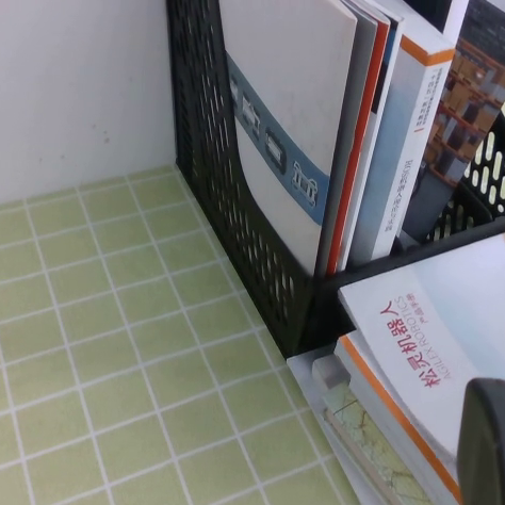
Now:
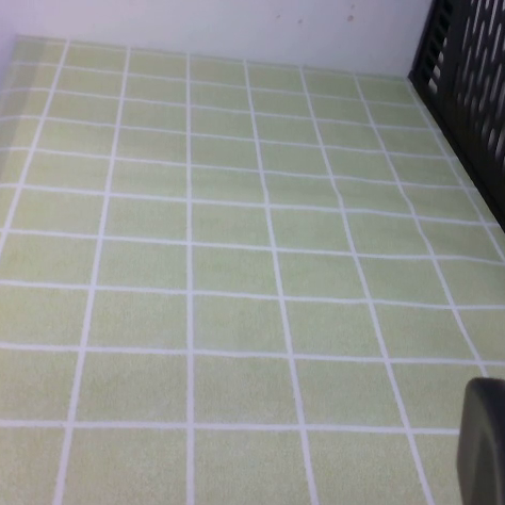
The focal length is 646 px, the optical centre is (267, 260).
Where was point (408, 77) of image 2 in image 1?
[176, 164]
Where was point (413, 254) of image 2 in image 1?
[203, 390]
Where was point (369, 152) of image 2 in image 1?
[154, 281]
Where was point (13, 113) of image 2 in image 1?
out of view
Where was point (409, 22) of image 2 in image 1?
[160, 126]
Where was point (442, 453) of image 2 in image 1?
out of view
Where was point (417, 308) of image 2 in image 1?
[211, 448]
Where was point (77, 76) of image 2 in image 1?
out of view
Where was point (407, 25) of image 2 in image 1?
[159, 128]
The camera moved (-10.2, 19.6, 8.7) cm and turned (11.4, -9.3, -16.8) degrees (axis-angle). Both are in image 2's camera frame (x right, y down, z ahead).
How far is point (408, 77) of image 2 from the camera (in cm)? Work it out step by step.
Same point in image 1: (176, 164)
Lens distortion: small
Without the rotation = (176, 164) rotated by (-11.4, 9.3, 16.8) degrees = (293, 285)
Disparity in y = 285 - 77 = 208 px
Pixels from centre = 285 - 260 = 25 px
Depth = (focal length × move down - pixels from centre × move ahead) / disparity = (646 × 19.6 - 25 × 8.7) / 208 = (12661.6 - 217.5) / 208 = 12444.1 / 208 = 59.8 cm
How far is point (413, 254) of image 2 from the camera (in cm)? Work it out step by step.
Same point in image 1: (203, 390)
Lens distortion: small
Without the rotation = (203, 390) rotated by (-11.4, 9.3, 16.8) degrees = (250, 518)
Disparity in y = 518 - 254 = 264 px
Pixels from centre = 518 - 260 = 258 px
Depth = (focal length × move down - pixels from centre × move ahead) / disparity = (646 × 19.6 - 258 × 8.7) / 264 = (12661.6 - 2244.6) / 264 = 10417 / 264 = 39.5 cm
